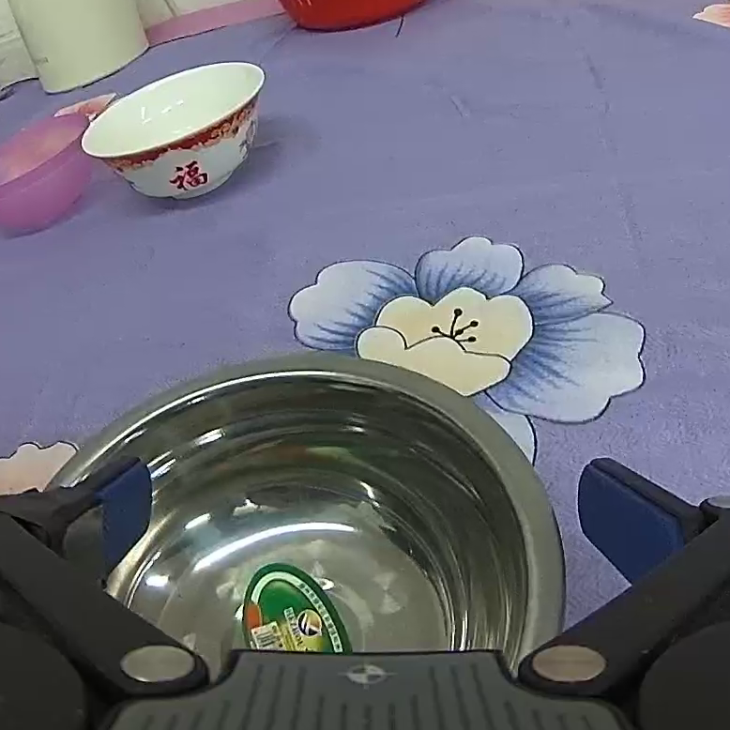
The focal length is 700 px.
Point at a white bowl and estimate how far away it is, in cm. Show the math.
Position in the image: (172, 151)
Edges: (105, 162), (256, 111)
Size in the image = √((256 − 105)² + (162 − 111)²) = 159 px
Actual size ≈ 8.6 cm
Depth = focal length × actual size / size in the image = 700 × 8.6 / 159 = 37.9 cm
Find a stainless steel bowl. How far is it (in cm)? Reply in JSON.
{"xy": [355, 473], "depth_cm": 15.6}
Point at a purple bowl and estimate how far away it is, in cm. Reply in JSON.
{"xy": [31, 180], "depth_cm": 38.4}
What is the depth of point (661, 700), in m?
0.048
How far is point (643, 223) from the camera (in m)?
0.284
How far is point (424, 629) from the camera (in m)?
0.146
